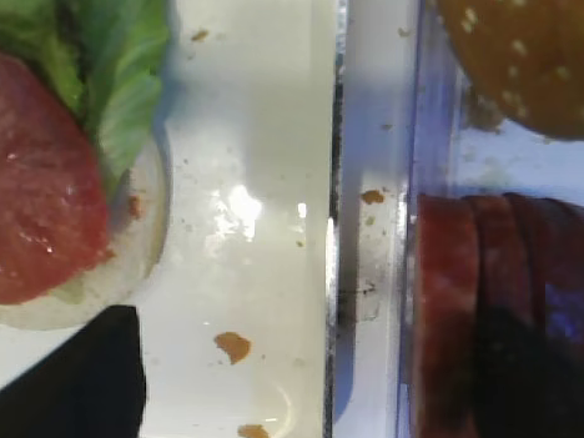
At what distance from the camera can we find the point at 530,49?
0.330 ft

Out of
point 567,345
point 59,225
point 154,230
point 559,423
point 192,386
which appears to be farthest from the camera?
point 192,386

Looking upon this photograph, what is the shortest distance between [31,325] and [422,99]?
0.455 feet

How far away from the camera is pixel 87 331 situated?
107mm

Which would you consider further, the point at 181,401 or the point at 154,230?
the point at 181,401

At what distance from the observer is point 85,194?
0.525 feet

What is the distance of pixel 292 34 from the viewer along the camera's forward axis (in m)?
0.170

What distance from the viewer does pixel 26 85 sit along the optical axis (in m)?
0.151

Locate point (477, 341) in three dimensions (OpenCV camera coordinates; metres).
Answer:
(0.035, 0.023, 0.116)

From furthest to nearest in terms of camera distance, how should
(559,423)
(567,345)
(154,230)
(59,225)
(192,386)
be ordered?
(192,386), (154,230), (59,225), (567,345), (559,423)

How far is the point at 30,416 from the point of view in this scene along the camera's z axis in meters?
0.082

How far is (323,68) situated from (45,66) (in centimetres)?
7.4

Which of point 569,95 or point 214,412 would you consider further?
point 214,412

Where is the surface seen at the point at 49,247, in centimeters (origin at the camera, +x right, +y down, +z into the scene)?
(-6.4, 0.7, 16.6)

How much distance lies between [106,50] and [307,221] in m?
0.075

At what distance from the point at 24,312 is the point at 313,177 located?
99 mm

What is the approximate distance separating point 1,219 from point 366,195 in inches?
3.99

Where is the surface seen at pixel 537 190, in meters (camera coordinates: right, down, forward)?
(0.073, -0.009, 0.179)

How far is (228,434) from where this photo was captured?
0.215 m

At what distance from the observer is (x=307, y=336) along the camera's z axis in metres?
0.200

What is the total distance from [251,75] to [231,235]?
0.165 ft

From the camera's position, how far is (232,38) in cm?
17.2

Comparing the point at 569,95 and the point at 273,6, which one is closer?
the point at 569,95
